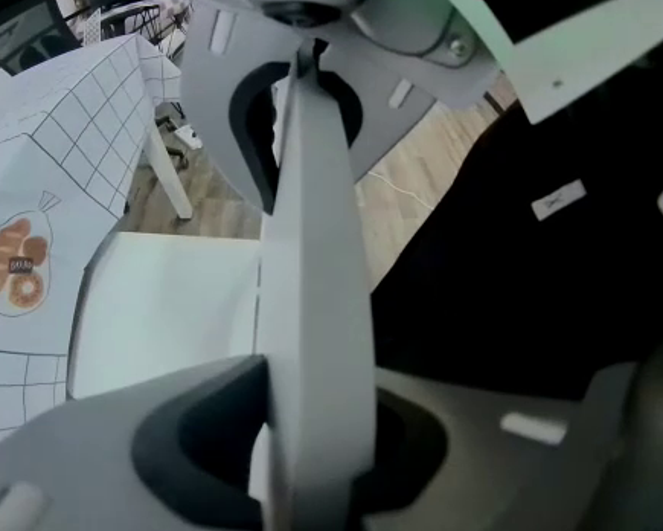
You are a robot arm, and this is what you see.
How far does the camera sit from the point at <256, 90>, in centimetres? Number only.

6.6

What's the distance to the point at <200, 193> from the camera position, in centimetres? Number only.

94.0

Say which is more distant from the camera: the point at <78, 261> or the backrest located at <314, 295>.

point at <78, 261>

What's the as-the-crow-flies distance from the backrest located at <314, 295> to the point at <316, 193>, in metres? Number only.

0.038

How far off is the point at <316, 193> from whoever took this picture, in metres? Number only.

0.081

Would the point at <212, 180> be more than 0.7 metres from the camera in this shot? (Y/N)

Y

